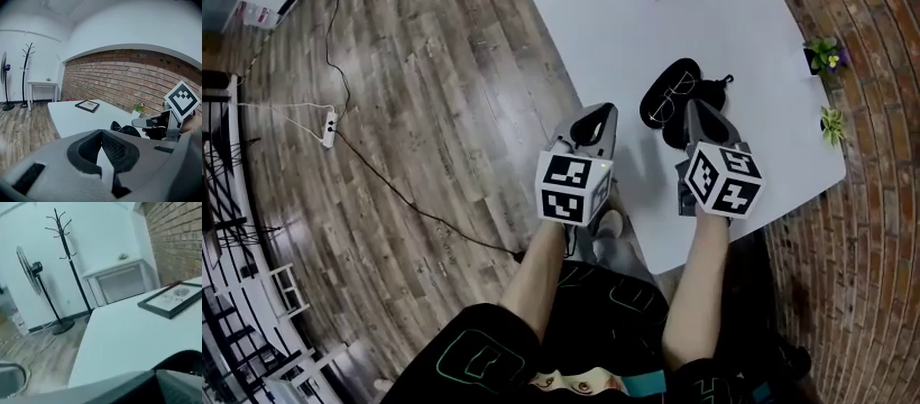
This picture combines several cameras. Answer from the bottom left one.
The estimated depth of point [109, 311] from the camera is 53 cm.
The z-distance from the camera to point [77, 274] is 248 cm.
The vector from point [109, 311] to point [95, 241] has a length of 199 cm.
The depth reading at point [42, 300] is 274 cm.
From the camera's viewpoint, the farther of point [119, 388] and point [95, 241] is point [95, 241].
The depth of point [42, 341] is 245 cm.
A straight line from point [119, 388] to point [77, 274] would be 248 cm long.
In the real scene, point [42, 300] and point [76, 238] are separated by 121 cm, point to point.
